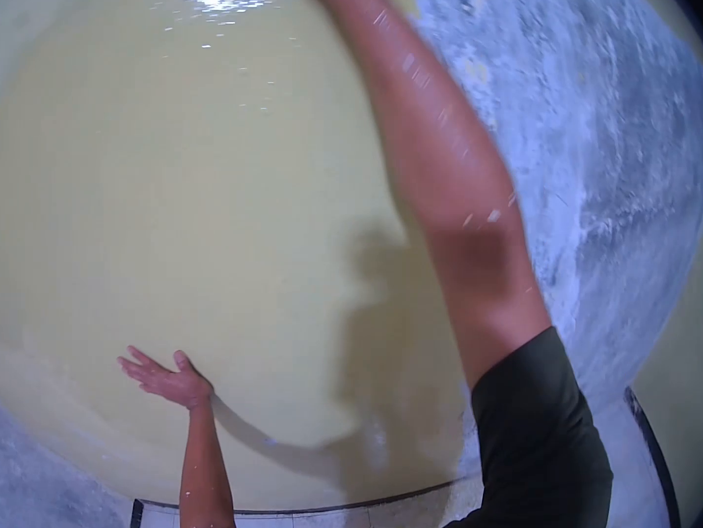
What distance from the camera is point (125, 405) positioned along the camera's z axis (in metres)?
0.473

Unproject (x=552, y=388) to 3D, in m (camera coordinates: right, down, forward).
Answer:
(0.135, 0.077, 0.151)

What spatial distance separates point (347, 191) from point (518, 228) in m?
0.179

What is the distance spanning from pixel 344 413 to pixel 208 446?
28.1 cm

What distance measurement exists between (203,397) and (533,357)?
1.555 feet

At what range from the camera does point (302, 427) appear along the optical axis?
0.574 metres

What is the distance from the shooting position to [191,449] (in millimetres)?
355

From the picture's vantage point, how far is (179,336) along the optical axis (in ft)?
1.265

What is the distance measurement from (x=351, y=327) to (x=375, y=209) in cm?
18.3

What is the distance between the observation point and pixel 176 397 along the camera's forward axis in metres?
0.422

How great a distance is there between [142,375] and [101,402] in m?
0.256

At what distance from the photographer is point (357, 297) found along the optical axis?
39.9 cm

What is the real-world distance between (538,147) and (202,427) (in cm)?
63.8

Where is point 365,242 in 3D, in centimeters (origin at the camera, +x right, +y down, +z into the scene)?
(1.7, -2.5, 35.4)

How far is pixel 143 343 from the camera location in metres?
0.384

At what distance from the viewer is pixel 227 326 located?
0.389m

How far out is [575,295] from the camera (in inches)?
18.69

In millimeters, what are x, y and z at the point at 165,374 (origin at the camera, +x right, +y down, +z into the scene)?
(-309, 188, 415)
